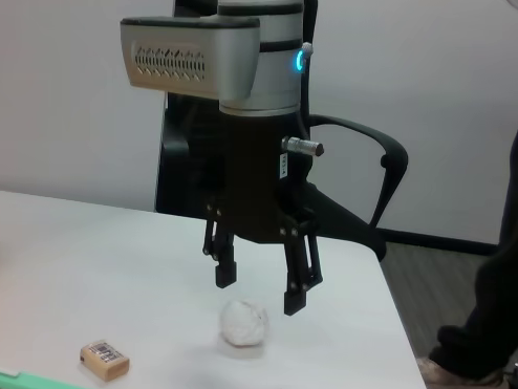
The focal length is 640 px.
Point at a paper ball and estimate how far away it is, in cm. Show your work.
Location: (243, 324)
Opposite edges: (244, 299), (244, 347)
Apparent size = 347 - 299 = 48 px
Physical size ~ 3.9 cm
Distance = focal length * physical size / apparent size = 640 * 3.9 / 48 = 52.0 cm
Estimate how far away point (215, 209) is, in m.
0.439
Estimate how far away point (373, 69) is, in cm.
250.0
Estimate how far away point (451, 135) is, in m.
2.572
